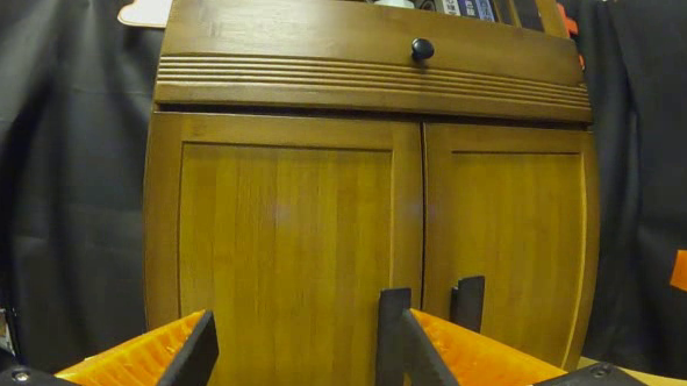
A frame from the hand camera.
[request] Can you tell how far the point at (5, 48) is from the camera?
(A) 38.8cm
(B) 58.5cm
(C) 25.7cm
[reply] (A)
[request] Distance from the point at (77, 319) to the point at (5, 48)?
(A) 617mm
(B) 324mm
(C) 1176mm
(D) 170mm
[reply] (A)
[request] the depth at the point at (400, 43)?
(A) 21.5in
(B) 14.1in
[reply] (B)
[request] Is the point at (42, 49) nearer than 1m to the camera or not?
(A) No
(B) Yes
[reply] (B)
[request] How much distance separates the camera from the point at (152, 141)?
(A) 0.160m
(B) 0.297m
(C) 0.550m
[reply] (B)
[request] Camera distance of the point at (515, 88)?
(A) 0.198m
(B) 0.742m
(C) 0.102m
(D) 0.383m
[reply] (D)
